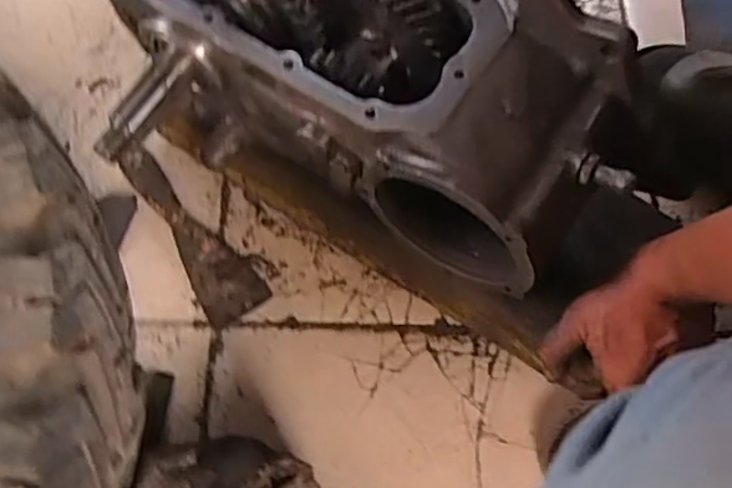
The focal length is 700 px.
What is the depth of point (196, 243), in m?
0.610
